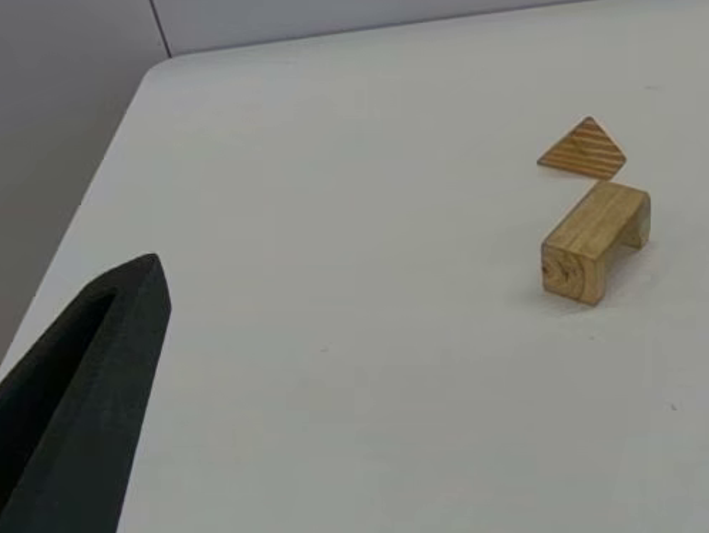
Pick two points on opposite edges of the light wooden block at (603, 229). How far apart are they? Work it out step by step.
Actual size ≈ 6.6 cm
Edge pixels: (554, 293), (636, 188)
Apparent size = √((636 − 554)² + (293 − 188)²) = 133 px
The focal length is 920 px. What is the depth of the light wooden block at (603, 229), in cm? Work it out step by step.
Depth = focal length × actual size ÷ apparent size = 920 × 6.6 ÷ 133 = 45.7 cm
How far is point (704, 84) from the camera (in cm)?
59.3
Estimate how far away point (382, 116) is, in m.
0.61
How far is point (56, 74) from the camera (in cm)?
74.6
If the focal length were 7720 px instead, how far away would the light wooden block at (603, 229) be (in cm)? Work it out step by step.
Depth = focal length × actual size ÷ apparent size = 7720 × 6.6 ÷ 133 = 383.1 cm
